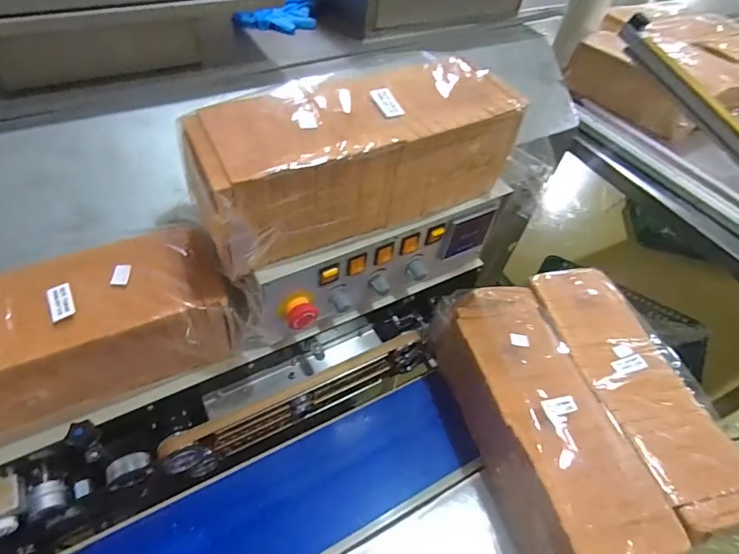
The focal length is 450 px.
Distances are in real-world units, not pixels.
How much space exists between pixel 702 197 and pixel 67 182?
122.5cm

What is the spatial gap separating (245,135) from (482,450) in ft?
1.64

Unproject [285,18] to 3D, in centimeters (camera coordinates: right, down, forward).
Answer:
(-14.0, -43.1, 73.7)

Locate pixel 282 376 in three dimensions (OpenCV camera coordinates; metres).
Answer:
(-0.115, 0.131, 0.587)

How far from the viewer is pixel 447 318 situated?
661 millimetres

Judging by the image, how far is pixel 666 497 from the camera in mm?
500

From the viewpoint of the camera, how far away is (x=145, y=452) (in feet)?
1.72

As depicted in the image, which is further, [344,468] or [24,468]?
[344,468]

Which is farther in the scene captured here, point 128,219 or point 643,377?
point 643,377

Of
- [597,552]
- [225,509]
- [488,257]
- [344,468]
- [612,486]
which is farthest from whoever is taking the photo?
[488,257]

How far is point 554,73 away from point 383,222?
56.6 centimetres

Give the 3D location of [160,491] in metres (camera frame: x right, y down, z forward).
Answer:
(-0.262, 0.269, 0.550)

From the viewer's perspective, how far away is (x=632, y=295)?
178.2 cm

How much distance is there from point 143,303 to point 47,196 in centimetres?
18.1

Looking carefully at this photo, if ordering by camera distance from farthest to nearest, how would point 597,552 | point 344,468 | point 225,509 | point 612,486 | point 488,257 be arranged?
point 488,257 → point 344,468 → point 225,509 → point 612,486 → point 597,552

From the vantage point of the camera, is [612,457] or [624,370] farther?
[624,370]

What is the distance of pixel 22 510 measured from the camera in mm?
437

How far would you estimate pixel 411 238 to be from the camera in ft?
1.81

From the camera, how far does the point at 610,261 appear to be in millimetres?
2251

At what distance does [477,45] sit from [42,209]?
2.410 ft

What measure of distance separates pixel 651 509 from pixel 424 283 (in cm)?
36.0

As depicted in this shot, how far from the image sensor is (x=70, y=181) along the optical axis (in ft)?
1.62

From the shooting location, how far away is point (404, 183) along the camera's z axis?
0.47m
